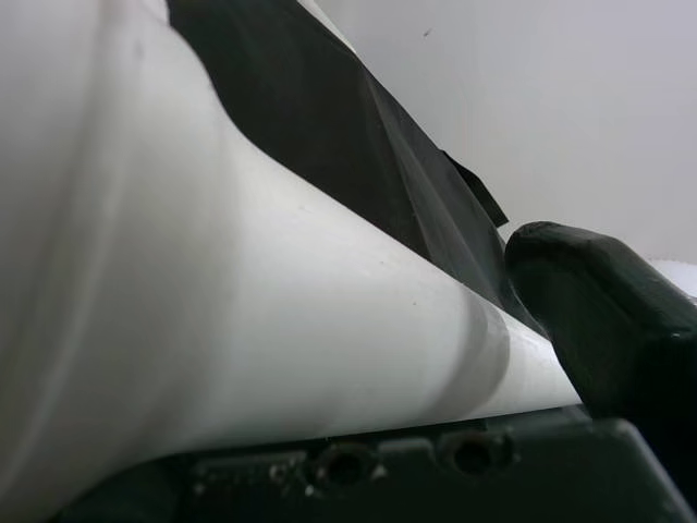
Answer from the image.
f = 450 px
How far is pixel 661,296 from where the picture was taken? 0.064 m.
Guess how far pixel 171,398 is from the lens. 0.067 m.
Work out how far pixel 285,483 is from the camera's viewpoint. 0.060 m.
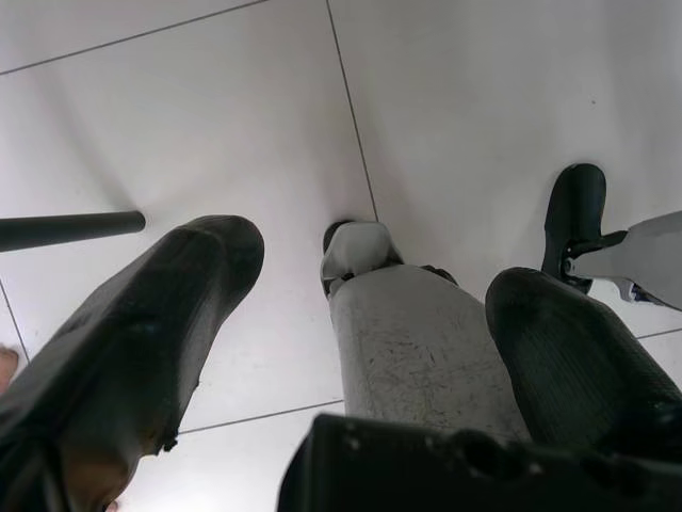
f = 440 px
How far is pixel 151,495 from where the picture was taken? 0.668 m.
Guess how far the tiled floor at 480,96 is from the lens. 0.558 m.
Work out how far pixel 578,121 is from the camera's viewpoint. 0.558 m.
